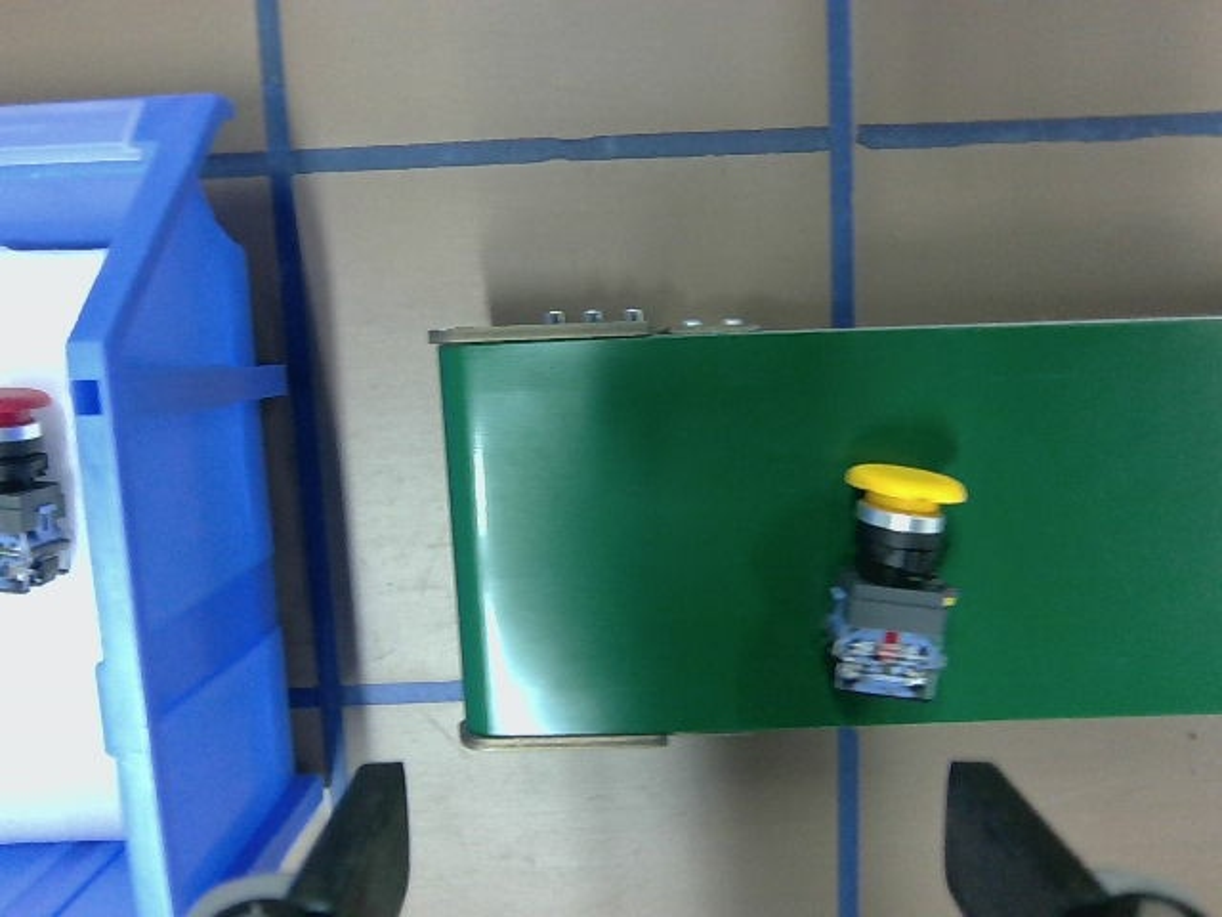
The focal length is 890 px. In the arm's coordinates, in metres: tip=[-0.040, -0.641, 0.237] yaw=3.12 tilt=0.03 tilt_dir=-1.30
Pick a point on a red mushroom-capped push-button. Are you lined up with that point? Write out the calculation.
Red mushroom-capped push-button: pixel (20, 402)
Spot straight below the gripper: (656, 575)
Error right in the image ≈ -0.245 m
Error up in the image ≈ 0.069 m
Image right, in the arm's axes = (cos(yaw), sin(yaw)) = (cos(3.12), sin(3.12)) = (-1.000, 0.022)
Image up, in the arm's axes = (-sin(yaw), cos(yaw)) = (-0.022, -1.000)
Move = error right · image right + error up · image up = -0.245 · (-1.000, 0.022) + 0.069 · (-0.022, -1.000) = (0.243, -0.074) m
Goal = tip + move = (-0.040, -0.641) + (0.243, -0.074) = (0.203, -0.715) m
Length of the move = √(0.243² + (-0.074)²) = 0.254 m
Lined up (within 0.02 m)? 0.254 ≥ 0.02, so no
